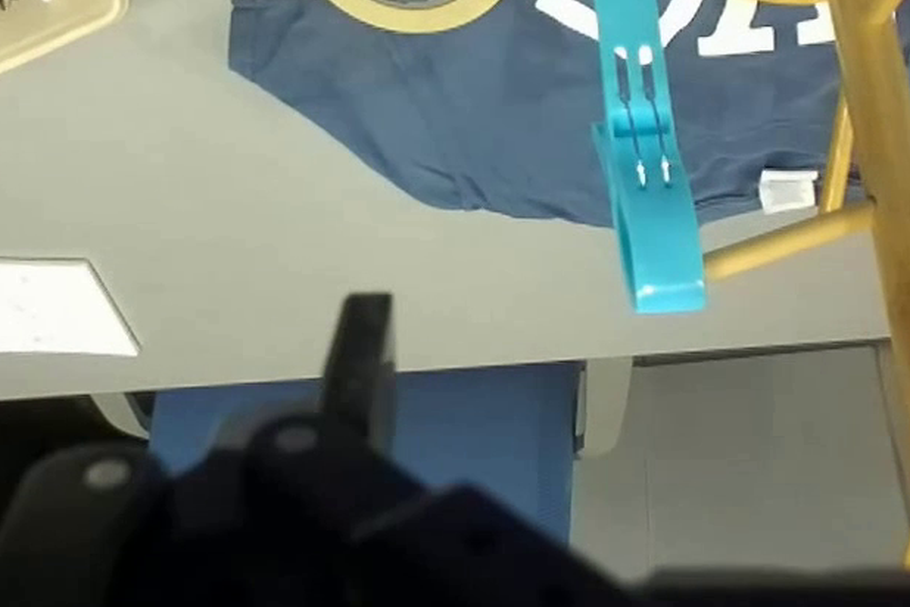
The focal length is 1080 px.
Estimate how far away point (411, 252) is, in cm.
80.4
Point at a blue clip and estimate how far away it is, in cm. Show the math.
Pixel: (653, 205)
Opposite edges: (600, 156), (675, 142)
Span in pixels = sqrt((675 - 600)^2 + (156 - 142)^2) = 76 px
Real span ≈ 2.7 cm
Distance from the camera = focal length * real span / span in pixels = 1080 * 2.7 / 76 = 38.4 cm
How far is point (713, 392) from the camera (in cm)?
169.8
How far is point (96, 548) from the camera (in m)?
0.097
